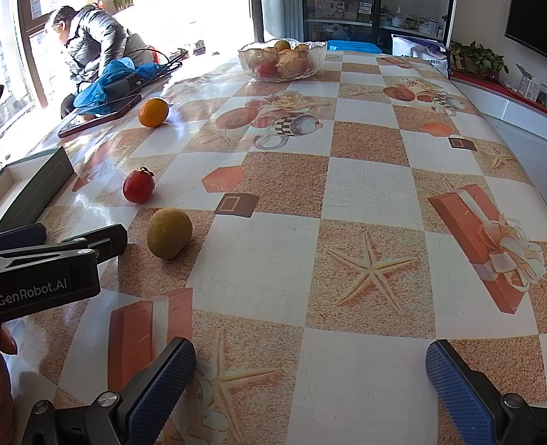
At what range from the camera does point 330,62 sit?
0.411 metres

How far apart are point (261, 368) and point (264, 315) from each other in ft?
0.082

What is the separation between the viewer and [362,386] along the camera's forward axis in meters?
0.091

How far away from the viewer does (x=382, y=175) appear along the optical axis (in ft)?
0.589

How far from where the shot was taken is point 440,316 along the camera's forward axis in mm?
106

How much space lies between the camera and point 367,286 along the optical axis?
0.404 feet

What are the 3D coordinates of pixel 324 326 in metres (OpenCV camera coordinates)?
(0.022, 0.045, 0.112)

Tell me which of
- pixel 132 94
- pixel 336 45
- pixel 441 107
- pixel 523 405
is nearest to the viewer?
pixel 523 405

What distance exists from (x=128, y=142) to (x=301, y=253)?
9.43 inches

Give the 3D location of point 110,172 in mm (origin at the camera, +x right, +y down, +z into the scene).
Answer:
(-155, -51, 228)

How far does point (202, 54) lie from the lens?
1.100 metres

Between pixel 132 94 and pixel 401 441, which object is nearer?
pixel 401 441

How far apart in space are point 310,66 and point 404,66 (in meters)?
0.203

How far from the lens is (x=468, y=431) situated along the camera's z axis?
0.049 meters

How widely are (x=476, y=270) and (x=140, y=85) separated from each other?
21.37 inches

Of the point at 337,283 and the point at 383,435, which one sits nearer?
the point at 383,435

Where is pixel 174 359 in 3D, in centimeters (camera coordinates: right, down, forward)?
(-3.8, 4.8, 8.8)

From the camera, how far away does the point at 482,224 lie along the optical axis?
13.9 cm

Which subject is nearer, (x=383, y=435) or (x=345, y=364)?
(x=383, y=435)

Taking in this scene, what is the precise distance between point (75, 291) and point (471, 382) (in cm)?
15.7

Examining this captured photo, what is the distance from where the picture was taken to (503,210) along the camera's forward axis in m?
0.144

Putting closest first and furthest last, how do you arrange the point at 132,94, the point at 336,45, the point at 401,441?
1. the point at 401,441
2. the point at 132,94
3. the point at 336,45

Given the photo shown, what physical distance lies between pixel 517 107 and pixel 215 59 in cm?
197.2
